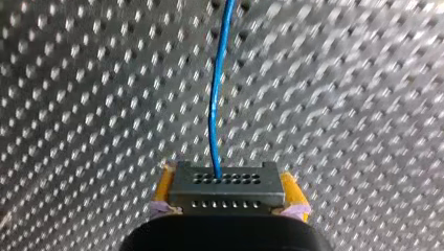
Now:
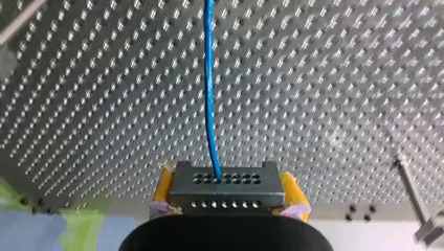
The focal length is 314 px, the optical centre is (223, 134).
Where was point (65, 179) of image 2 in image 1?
out of view
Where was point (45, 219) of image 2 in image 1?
out of view
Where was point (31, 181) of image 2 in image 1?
out of view
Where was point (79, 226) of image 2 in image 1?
out of view
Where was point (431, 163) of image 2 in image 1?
out of view
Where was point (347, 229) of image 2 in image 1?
out of view
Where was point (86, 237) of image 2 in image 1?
out of view
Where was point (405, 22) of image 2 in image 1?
out of view
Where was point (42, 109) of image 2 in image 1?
out of view
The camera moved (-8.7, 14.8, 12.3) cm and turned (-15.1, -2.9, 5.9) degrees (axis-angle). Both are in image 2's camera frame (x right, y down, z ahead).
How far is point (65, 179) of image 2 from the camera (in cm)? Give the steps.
Same point in image 1: out of view, so can't triangulate
Depth ≈ 46.5 cm
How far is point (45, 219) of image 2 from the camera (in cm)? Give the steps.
Same point in image 1: out of view, so can't triangulate
Depth ≈ 68.5 cm
